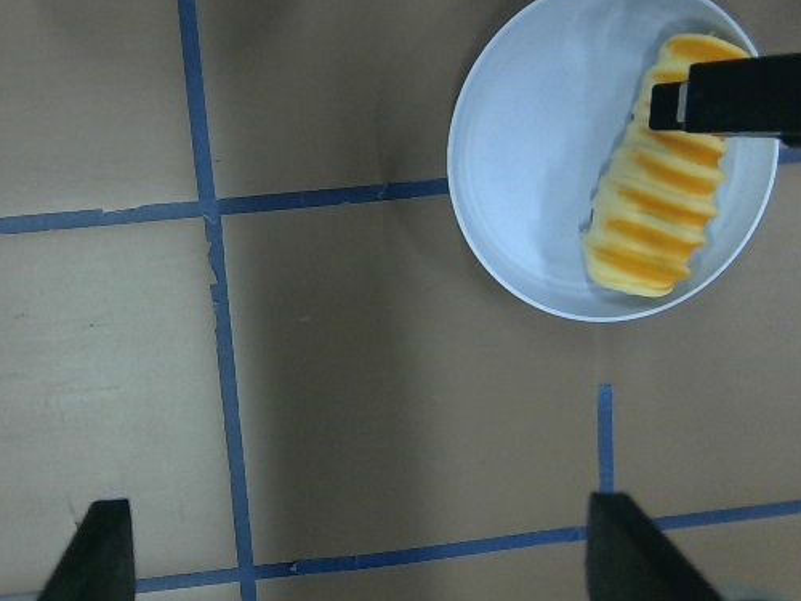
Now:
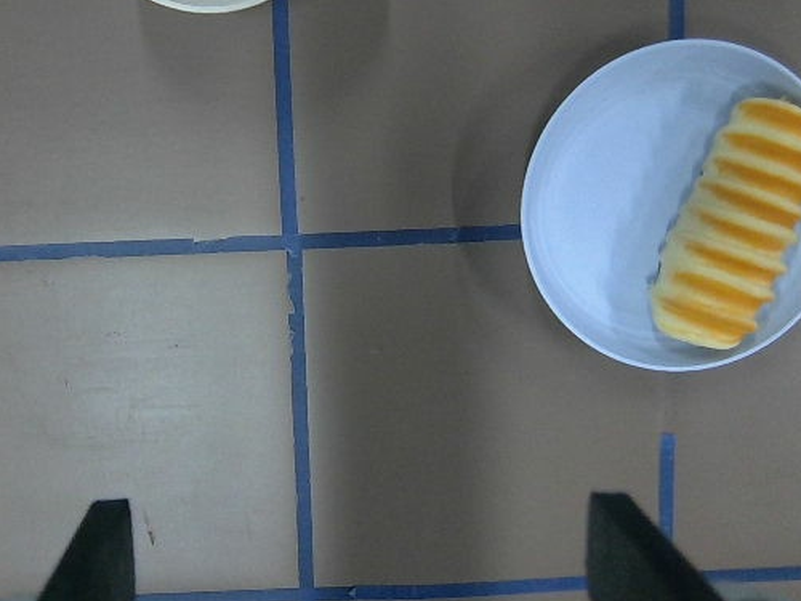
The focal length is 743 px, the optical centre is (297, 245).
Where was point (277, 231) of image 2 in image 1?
[193, 197]
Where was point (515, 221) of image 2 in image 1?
[442, 175]
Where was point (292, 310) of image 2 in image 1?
[214, 280]
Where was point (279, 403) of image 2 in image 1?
[206, 378]
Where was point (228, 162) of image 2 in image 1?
[135, 125]
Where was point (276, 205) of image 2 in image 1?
[190, 170]
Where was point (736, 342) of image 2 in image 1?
[669, 289]
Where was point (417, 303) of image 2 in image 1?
[345, 266]
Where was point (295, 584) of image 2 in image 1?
[234, 564]
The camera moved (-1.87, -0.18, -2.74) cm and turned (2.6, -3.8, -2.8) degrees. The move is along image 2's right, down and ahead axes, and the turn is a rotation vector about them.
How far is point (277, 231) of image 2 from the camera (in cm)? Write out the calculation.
Same point in image 1: (193, 197)
Lens distortion: small
With the camera's turn undone = (193, 197) rotated by (-2.6, 3.8, 2.8) degrees = (245, 227)
Shift in x = 245 - 277 = -32 px
Pixels from centre = 245 - 297 = -52 px
Depth = (focal length * move right - pixels from centre * move ahead) / shift = (743 * (-1.87) - (-52) * (-2.74)) / (-32) = (-1389.41 - 142.48) / (-32) = -1531.89 / (-32) = 47.9 cm
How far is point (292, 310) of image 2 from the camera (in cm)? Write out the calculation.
Same point in image 1: (214, 280)
Lens distortion: small
With the camera's turn undone = (214, 280) rotated by (-2.6, 3.8, 2.8) degrees = (261, 311)
Shift in x = 261 - 292 = -31 px
Pixels from centre = 261 - 297 = -36 px
Depth = (focal length * move right - pixels from centre * move ahead) / shift = (743 * (-1.87) - (-36) * (-2.74)) / (-31) = (-1389.41 - 98.64) / (-31) = -1488.05 / (-31) = 48.0 cm
